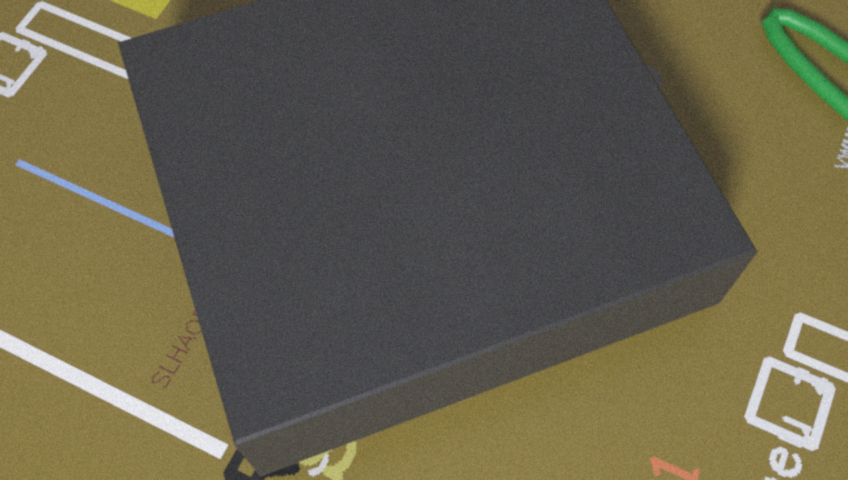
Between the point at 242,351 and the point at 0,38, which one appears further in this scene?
the point at 0,38

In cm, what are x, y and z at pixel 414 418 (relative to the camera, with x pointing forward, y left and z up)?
(23.2, 0.2, -4.5)

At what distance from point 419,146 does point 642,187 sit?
0.06 metres

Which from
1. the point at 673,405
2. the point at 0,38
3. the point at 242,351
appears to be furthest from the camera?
the point at 0,38

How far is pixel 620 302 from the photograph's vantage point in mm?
210

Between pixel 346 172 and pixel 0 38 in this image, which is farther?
pixel 0 38

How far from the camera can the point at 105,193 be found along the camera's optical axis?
0.26 metres

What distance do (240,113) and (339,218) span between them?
0.132 feet

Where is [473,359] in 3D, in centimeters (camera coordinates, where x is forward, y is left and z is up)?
(20.7, -1.1, -2.7)

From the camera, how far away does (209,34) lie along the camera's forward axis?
24.4cm

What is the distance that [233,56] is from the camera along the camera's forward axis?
24.1 centimetres

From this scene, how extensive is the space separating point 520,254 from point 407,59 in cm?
6.3

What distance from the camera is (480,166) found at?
0.740ft

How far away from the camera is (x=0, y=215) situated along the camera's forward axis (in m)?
0.26

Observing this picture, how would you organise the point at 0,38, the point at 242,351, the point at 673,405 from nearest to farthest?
the point at 242,351 < the point at 673,405 < the point at 0,38

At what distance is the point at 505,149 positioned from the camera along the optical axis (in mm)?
228

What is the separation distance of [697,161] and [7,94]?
0.20 meters

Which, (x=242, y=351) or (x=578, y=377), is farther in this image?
(x=578, y=377)

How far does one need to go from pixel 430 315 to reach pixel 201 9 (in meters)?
0.14

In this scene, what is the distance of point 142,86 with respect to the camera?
0.24 metres

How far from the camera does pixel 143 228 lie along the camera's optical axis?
25.8 cm

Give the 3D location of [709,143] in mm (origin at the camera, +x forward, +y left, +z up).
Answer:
(268, -83, 28)

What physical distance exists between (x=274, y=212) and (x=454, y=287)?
1.87 inches
